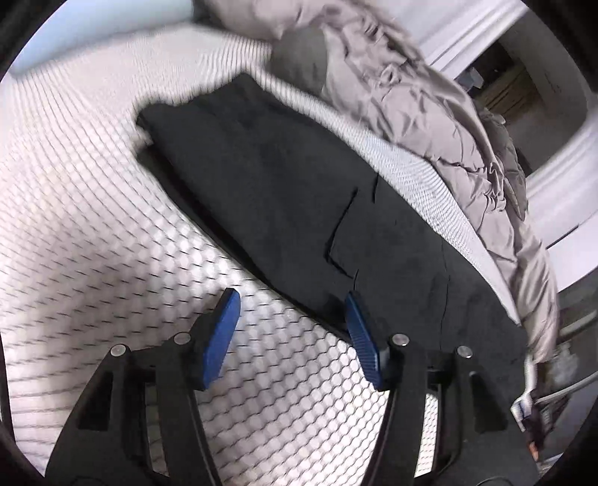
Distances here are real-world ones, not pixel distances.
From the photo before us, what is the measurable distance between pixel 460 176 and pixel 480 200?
80mm

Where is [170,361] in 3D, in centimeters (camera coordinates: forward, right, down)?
(6.4, -4.2, 4.2)

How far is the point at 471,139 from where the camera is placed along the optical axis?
0.377m

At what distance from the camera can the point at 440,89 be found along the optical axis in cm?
40.5

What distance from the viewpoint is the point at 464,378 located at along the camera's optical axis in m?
0.049

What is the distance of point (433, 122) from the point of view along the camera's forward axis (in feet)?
1.132

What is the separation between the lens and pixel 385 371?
6.7 centimetres

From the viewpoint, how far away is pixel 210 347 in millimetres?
81

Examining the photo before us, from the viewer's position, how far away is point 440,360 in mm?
64

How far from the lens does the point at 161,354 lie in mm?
67

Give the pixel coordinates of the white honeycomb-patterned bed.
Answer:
(93, 232)

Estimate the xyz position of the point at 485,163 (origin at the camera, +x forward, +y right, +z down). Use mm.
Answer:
(407, 483, -192)

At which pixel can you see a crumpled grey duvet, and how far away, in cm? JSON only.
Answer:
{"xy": [430, 105], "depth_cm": 34.4}
